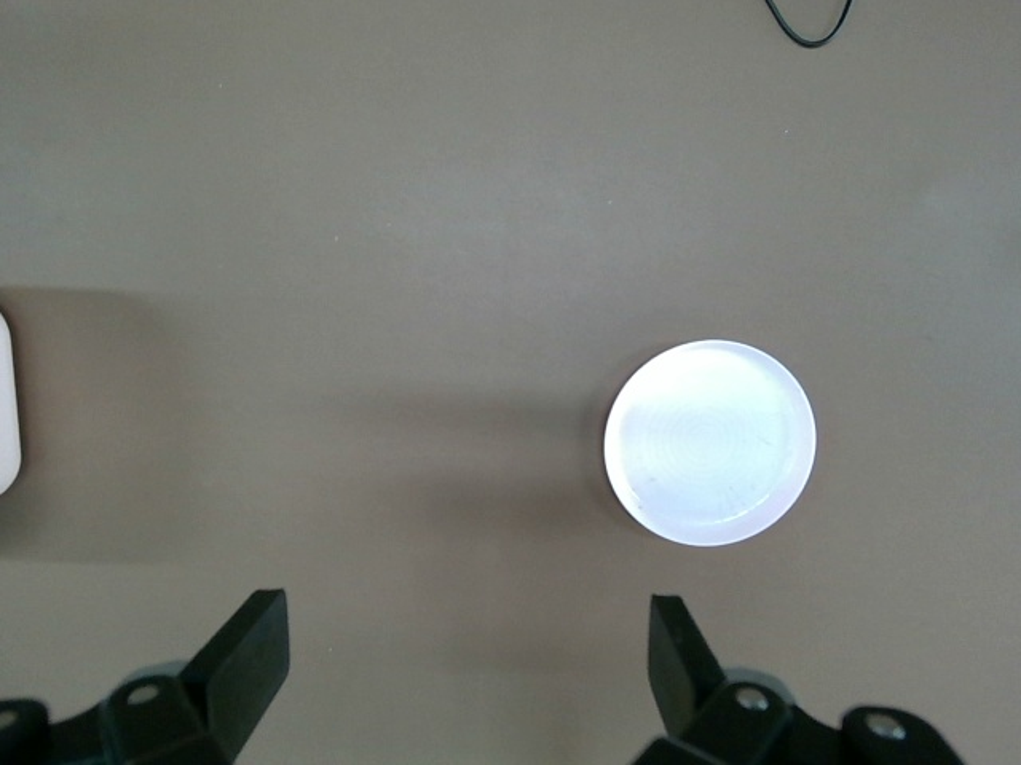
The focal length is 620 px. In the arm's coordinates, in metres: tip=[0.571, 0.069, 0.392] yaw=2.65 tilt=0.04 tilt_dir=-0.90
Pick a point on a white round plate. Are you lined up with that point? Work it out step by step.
White round plate: at (710, 442)
Where the gripper would land: (513, 406)
Error right in the picture ≈ 0.176 m
Error up in the picture ≈ -0.035 m
Picture right, in the arm's axes = (cos(yaw), sin(yaw)) = (cos(2.65), sin(2.65)) = (-0.882, 0.472)
Picture up, in the arm's axes = (-sin(yaw), cos(yaw)) = (-0.472, -0.882)
Move = error right × picture right + error up × picture up = 0.176 × (-0.882, 0.472) + (-0.035) × (-0.472, -0.882) = (-0.139, 0.114) m
Goal = tip + move = (0.571, 0.069) + (-0.139, 0.114) = (0.432, 0.183) m
Distance to move = √((-0.139)² + 0.114²) = 0.180 m
Lined up (within 0.02 m)? 0.180 ≥ 0.02, so no
